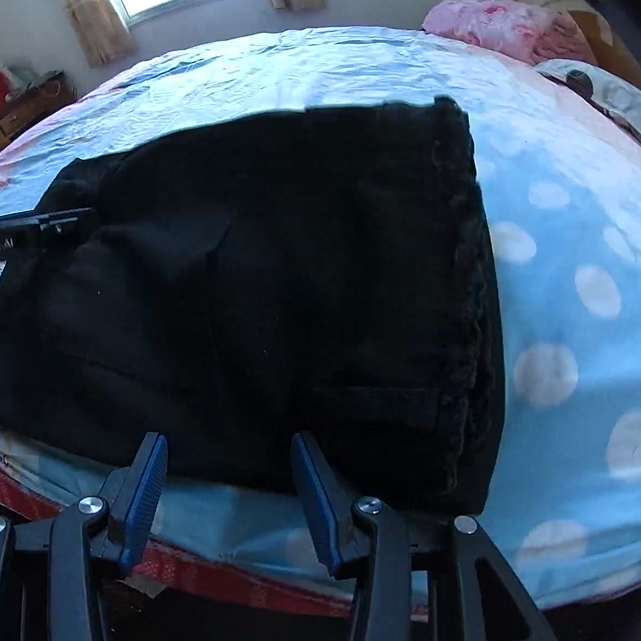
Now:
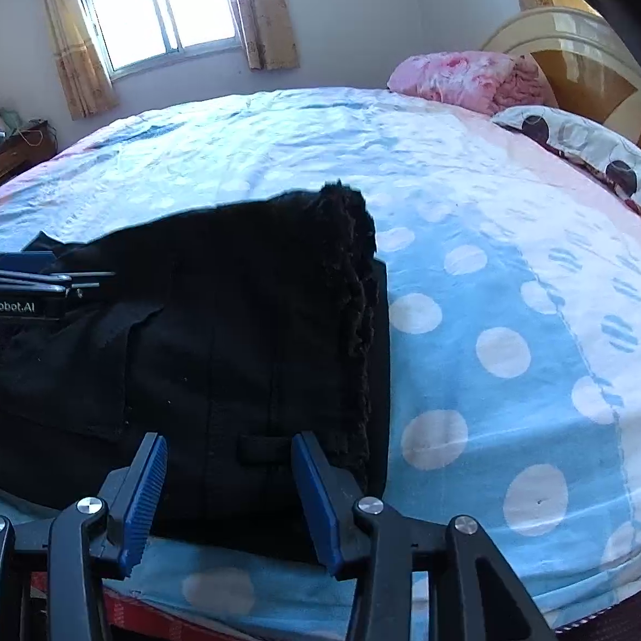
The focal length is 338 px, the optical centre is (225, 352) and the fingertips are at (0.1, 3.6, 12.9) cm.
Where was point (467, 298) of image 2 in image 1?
[557, 233]
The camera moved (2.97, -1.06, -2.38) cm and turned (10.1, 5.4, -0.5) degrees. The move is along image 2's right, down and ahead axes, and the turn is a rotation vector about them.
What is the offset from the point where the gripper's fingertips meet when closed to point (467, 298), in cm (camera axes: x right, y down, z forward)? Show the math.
Match in image 1: (557, 233)
Lens distortion: too large to triangulate
Depth by eye ~ 15.0 cm
Right of the camera ~ 13.4 cm
Down from the camera ~ -3.0 cm
Offset = (right, down, depth) - fingertips = (13.4, -3.0, 15.0) - (0.1, 3.6, 12.9) = (13.3, -6.6, 2.1) cm
Would closing now pinch that exact spot? no
